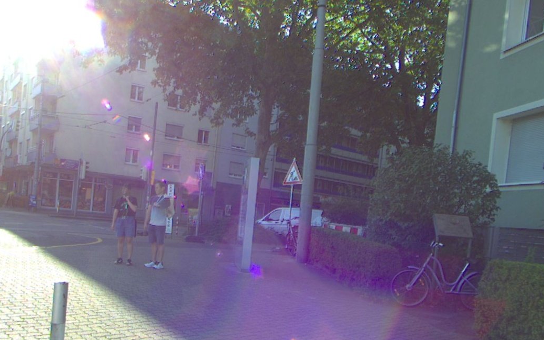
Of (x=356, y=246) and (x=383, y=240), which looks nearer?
(x=356, y=246)

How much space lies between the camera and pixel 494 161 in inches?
495

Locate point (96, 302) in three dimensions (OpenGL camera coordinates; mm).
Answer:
(-2357, -1694, -6581)

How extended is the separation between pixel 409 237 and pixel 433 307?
1.46 meters

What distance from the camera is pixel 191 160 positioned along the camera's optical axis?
49093 mm

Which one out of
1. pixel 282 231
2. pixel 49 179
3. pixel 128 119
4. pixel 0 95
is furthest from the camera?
pixel 0 95

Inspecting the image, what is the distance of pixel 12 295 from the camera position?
634 centimetres

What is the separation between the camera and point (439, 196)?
380 inches

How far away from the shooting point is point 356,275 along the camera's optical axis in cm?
969

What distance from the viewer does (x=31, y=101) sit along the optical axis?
44971 millimetres

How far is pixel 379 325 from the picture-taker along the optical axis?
715 centimetres

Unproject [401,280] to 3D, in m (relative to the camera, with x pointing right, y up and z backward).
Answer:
(2.18, -1.82, -9.02)

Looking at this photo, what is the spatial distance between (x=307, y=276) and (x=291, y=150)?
14011mm

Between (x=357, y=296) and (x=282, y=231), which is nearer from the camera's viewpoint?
(x=357, y=296)

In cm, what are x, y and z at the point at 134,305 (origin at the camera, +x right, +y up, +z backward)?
(-185, -175, -668)

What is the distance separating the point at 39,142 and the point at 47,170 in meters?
3.10

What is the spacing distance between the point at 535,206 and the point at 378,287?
4.05 meters

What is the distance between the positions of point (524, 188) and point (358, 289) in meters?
4.30

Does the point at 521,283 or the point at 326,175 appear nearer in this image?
the point at 521,283

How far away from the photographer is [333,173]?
63719 millimetres

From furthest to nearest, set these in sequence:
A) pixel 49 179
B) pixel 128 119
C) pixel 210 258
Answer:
pixel 128 119
pixel 49 179
pixel 210 258

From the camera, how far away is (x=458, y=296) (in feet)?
29.2

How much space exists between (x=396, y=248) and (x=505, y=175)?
163 inches
